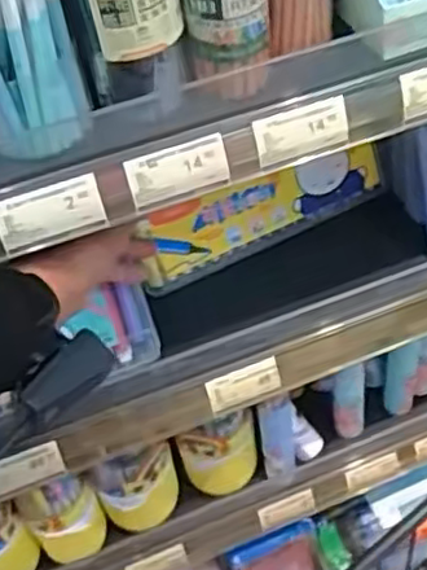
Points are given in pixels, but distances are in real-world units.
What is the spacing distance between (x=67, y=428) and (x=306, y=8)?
1.294 ft

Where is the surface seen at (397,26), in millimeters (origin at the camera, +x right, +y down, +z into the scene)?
(123, -171, 496)

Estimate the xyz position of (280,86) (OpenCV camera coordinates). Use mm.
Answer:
(43, -129, 496)

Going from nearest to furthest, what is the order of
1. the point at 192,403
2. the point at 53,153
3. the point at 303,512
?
1. the point at 53,153
2. the point at 192,403
3. the point at 303,512

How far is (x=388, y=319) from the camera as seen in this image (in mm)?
726

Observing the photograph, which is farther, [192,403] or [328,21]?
[192,403]

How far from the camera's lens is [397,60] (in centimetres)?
51.0

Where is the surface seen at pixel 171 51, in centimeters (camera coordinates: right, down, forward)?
(-2.6, -14.5, 47.1)

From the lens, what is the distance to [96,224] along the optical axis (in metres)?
0.50

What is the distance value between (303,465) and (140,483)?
194mm

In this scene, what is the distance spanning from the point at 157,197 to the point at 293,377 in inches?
10.88

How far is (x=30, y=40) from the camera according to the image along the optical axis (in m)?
0.43

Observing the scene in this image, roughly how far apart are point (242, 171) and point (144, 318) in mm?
211

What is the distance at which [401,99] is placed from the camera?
0.52 metres

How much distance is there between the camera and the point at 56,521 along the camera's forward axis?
805 millimetres

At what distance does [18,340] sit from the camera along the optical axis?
50.0cm

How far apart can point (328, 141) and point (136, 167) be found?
133 mm

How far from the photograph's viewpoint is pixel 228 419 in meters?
0.81

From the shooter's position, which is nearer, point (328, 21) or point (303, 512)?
point (328, 21)

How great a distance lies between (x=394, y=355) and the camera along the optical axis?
2.901ft

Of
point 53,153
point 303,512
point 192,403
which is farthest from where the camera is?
point 303,512

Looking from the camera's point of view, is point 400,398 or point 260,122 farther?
point 400,398

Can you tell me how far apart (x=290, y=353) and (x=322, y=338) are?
32mm
